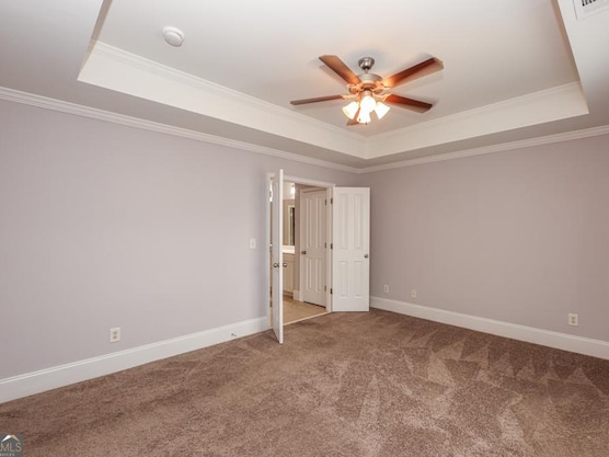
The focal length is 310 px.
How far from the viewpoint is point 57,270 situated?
2803 millimetres

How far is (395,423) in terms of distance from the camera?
2277mm

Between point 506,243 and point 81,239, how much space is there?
484 cm

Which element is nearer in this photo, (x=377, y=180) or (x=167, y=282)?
(x=167, y=282)

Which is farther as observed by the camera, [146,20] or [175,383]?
[175,383]

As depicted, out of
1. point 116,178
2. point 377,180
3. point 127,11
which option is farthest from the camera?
point 377,180

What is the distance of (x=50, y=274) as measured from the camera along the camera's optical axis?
9.10ft

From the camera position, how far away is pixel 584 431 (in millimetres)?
2193

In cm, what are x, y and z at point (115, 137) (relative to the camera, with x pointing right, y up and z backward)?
(-188, 90, -312)

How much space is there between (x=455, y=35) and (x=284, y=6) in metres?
1.28

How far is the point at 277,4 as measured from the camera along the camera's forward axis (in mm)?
1997

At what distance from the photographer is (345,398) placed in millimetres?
2607

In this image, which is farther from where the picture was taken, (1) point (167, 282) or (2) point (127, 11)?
(1) point (167, 282)

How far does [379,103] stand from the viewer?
262 centimetres

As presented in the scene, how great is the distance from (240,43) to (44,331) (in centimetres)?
294

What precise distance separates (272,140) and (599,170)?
12.2 feet

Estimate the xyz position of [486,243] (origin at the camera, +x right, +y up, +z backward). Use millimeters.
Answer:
(2465, -206, -4222)

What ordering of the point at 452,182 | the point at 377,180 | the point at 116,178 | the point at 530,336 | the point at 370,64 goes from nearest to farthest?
the point at 370,64
the point at 116,178
the point at 530,336
the point at 452,182
the point at 377,180

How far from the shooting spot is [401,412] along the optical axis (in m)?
2.41

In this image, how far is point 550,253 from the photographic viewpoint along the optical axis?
373 centimetres

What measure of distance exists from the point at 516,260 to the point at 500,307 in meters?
0.66

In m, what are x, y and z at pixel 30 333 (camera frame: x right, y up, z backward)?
(-2.34, -0.90, -2.68)

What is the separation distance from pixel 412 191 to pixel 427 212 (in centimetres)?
43
